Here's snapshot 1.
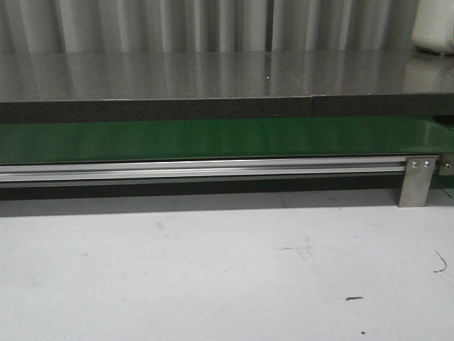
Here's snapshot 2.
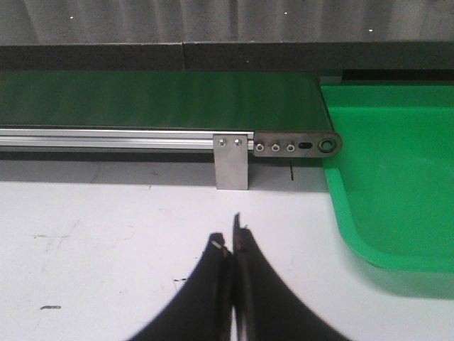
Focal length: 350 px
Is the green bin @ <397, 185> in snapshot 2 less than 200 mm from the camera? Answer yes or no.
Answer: no
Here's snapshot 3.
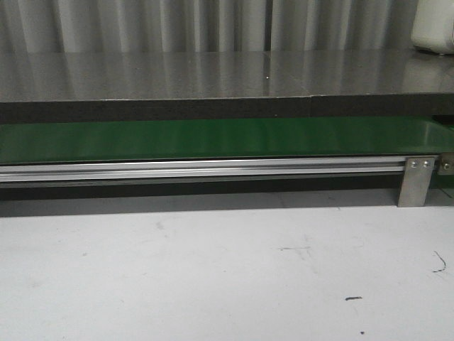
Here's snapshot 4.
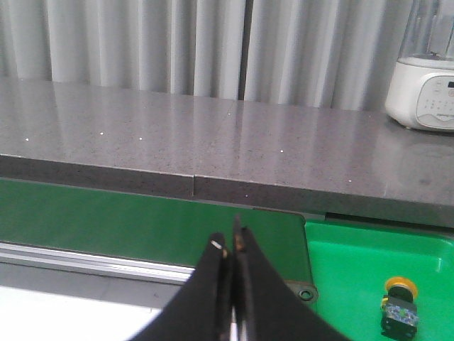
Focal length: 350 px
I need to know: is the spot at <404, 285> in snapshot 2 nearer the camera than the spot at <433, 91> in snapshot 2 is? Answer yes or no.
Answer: yes
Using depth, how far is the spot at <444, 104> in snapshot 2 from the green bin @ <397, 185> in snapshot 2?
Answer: approximately 208 mm
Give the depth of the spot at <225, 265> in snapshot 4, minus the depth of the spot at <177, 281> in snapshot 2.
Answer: -190 mm
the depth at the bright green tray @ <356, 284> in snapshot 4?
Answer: approximately 505 mm
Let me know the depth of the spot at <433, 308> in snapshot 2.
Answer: approximately 256 mm
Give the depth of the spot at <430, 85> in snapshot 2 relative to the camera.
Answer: approximately 487 mm
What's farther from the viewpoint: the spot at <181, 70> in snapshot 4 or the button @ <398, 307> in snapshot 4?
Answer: the spot at <181, 70> in snapshot 4
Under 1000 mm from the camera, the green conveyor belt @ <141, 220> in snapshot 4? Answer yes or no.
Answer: yes
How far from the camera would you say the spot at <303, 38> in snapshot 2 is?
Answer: approximately 483 mm
